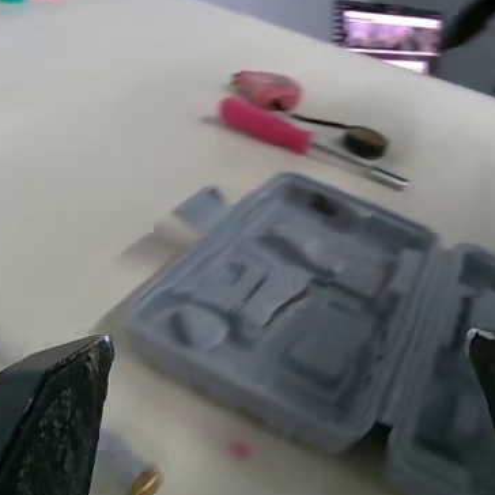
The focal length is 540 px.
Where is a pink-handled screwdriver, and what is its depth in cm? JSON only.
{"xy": [242, 114], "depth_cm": 45.8}
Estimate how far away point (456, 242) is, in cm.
37.4
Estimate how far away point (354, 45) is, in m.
0.986
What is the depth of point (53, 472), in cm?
7.3
